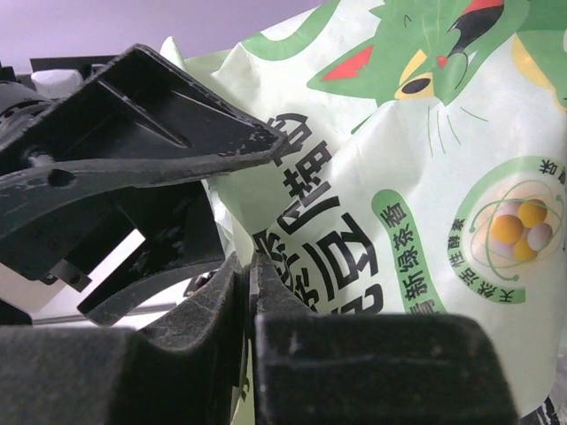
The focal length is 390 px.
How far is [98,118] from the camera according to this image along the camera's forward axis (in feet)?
0.504

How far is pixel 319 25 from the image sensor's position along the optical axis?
0.649 ft

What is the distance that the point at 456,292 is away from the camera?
0.414ft

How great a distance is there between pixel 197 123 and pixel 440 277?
0.103 m

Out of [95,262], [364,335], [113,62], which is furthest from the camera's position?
[95,262]

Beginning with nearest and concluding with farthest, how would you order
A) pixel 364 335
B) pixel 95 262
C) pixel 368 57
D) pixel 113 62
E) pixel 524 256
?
pixel 364 335, pixel 524 256, pixel 113 62, pixel 368 57, pixel 95 262

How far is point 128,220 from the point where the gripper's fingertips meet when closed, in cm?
8.4

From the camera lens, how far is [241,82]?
20.1 centimetres

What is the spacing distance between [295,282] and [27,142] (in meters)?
0.114

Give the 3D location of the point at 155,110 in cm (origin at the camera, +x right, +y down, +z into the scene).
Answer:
(-5.2, -4.2, 15.4)

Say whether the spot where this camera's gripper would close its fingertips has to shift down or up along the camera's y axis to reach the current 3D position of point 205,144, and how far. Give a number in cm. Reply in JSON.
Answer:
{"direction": "up", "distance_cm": 4.3}

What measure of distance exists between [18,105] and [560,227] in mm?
250

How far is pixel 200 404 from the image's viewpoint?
0.063 m

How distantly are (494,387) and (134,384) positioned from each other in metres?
0.035

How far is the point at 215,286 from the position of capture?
10.4 cm

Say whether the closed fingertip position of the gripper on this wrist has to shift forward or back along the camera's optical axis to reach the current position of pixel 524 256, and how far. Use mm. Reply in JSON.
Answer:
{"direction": "back", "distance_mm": 29}

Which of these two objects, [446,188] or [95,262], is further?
[95,262]

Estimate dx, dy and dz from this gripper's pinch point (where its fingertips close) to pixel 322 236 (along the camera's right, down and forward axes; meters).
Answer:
(0.028, -0.008, 0.005)

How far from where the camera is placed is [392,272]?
0.458ft

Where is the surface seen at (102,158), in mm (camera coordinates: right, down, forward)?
(-69, -20, 143)

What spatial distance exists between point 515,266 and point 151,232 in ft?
0.541

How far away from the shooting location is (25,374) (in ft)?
0.101

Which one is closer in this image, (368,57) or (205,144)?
(205,144)

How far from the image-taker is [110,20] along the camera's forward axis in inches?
24.69

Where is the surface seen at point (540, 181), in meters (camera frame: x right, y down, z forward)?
(0.078, -0.009, 0.119)

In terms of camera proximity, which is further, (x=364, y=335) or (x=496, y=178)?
(x=496, y=178)
